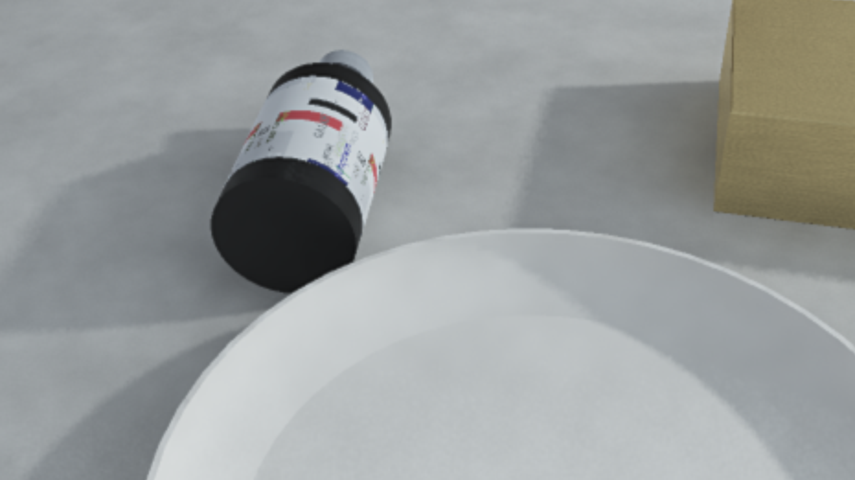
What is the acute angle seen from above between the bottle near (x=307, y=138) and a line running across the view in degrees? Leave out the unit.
82
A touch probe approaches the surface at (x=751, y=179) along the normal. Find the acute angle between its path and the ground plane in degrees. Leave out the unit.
0
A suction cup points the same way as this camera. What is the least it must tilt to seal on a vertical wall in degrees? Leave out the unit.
40
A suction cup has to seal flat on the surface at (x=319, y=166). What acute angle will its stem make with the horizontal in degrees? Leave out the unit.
62
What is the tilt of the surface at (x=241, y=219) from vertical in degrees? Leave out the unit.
0
